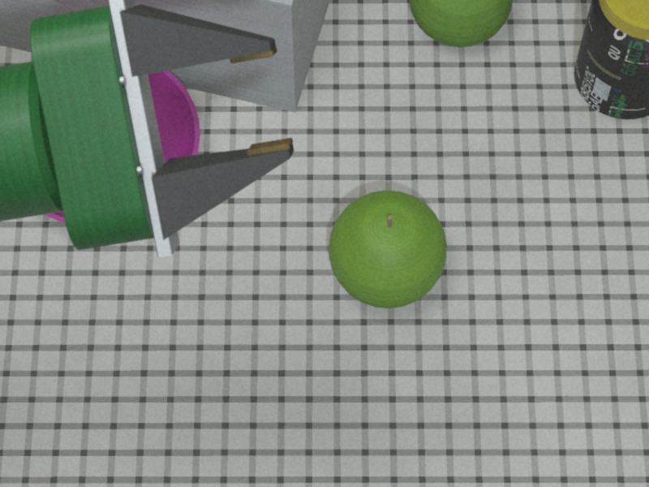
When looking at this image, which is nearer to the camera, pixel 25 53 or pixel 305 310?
pixel 305 310

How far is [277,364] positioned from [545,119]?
0.23 metres

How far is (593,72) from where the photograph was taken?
99.9 centimetres

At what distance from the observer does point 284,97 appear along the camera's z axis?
3.347 ft

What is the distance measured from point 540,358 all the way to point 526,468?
6.7 cm

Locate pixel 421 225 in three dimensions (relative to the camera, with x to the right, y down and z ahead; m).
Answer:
(0.054, -0.010, 0.935)

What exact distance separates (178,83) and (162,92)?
16 millimetres

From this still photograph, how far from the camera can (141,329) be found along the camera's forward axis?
3.190 feet

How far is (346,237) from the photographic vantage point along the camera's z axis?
937 mm

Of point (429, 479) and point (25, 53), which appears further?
point (25, 53)

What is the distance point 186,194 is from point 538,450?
1.278ft

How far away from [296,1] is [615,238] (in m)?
0.24

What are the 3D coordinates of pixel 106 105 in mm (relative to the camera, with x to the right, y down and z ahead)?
(-80, -51, 615)

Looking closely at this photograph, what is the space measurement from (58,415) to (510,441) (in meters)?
0.26

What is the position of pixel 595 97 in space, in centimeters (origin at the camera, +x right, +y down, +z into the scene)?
(16.5, -8.9, 101.7)

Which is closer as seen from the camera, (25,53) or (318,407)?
(318,407)

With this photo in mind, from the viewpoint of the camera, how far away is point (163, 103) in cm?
102.0

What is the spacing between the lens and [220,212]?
1.00 meters

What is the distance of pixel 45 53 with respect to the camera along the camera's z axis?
0.61m

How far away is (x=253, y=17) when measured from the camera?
0.95 metres

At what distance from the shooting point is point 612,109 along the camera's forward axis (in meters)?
1.02
